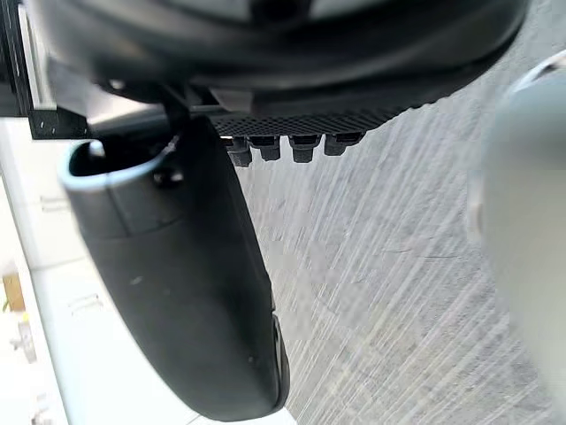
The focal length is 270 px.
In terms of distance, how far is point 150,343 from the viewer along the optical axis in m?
0.061

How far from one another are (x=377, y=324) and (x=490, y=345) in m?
0.286

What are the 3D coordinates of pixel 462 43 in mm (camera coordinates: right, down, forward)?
(32, -32, 49)

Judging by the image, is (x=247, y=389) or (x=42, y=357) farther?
(x=42, y=357)

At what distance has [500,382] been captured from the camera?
1.966 feet

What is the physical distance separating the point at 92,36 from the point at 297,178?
2.984 feet

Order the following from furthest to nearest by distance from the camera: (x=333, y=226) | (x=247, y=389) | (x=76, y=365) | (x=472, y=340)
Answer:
1. (x=76, y=365)
2. (x=333, y=226)
3. (x=472, y=340)
4. (x=247, y=389)

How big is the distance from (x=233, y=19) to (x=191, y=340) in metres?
0.064

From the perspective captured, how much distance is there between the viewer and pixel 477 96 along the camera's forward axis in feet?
1.786

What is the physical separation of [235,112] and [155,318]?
5.0 cm

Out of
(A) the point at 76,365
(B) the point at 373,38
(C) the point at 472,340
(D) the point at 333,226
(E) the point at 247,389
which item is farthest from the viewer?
(A) the point at 76,365

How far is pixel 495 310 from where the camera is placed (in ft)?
1.916

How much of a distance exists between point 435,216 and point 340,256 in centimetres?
32.1

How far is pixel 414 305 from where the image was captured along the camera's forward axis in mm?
720

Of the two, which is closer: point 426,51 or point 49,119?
point 426,51

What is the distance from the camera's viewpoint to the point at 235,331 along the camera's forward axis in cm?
6.4

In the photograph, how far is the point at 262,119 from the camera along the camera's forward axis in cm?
7.5

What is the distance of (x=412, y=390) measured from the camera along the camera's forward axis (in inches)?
30.29

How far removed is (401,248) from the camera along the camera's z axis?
2.346ft

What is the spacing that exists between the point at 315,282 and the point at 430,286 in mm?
398

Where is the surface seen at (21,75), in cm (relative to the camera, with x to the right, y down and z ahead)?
(-86.7, -45.4, 84.7)

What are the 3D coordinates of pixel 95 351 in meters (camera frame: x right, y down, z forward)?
(-0.856, 0.604, 1.179)

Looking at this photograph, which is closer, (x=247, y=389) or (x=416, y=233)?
(x=247, y=389)
